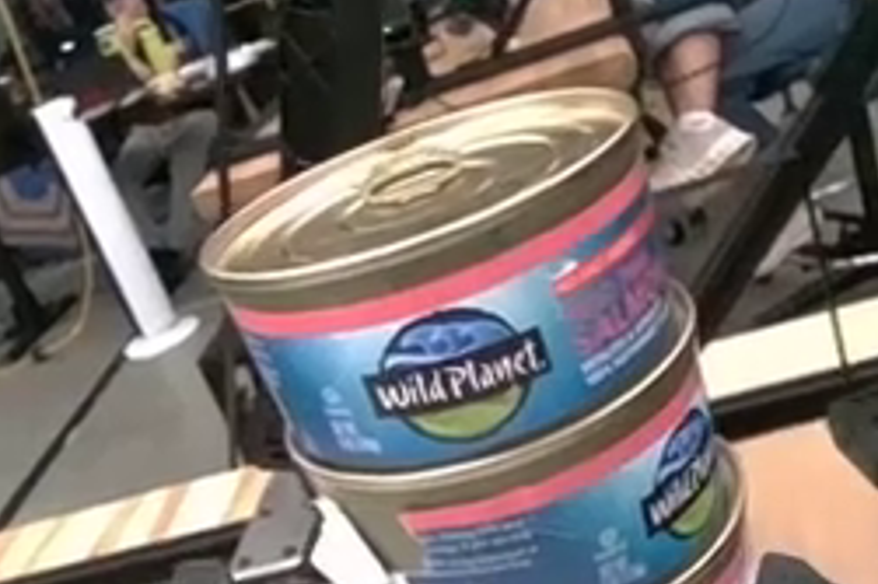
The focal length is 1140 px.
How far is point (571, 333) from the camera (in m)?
0.147
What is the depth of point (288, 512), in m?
0.767
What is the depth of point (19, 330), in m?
5.030
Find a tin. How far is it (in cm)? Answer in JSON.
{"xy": [439, 278], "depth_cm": 14.2}
